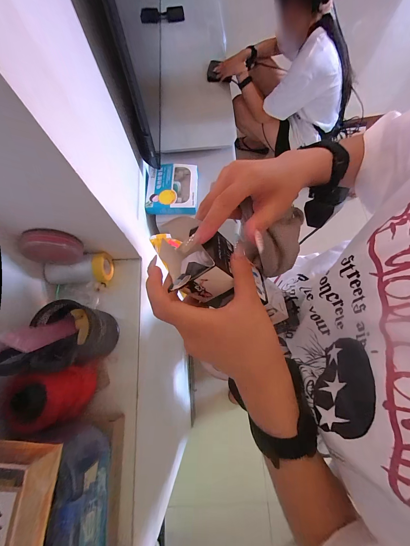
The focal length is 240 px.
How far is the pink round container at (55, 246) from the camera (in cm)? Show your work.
Endpoints: (17, 245), (84, 248)
Actual size ≈ 10.1 cm
Apparent size = √((84 - 17)² + (248 - 245)²) = 67 px
Depth = focal length · actual size / apparent size = 240 · 10.1 / 67 = 36.2 cm
